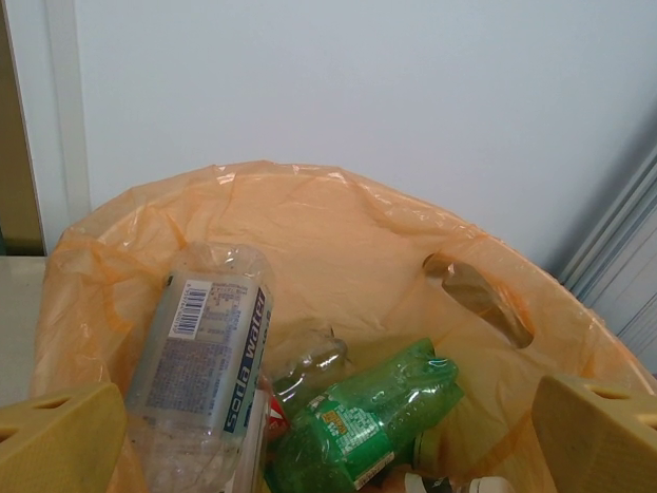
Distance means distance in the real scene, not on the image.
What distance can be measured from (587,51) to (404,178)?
34.0 cm

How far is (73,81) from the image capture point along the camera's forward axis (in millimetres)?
476

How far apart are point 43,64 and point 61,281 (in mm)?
445

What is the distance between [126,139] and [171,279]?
392 mm

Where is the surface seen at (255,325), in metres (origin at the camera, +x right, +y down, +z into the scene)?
(-0.040, 0.044, 0.227)

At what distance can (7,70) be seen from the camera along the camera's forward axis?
446mm

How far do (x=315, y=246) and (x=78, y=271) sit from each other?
0.592ft

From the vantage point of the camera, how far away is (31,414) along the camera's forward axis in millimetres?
74

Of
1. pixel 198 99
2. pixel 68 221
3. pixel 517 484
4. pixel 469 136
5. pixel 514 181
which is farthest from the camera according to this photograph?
pixel 514 181

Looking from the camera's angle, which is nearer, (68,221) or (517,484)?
(517,484)

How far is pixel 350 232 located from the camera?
0.305 m

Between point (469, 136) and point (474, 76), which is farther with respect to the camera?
point (469, 136)

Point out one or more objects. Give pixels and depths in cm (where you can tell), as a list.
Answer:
- clear bottle (205, 355)
- green bottle (363, 417): 26.1 cm

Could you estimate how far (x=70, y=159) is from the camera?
52.7 centimetres

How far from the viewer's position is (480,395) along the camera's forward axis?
0.287 meters

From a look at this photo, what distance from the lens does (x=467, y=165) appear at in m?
0.709

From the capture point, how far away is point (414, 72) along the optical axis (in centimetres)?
58.5

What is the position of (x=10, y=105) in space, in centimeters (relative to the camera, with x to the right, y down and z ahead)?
(-37.0, -16.4, 46.6)
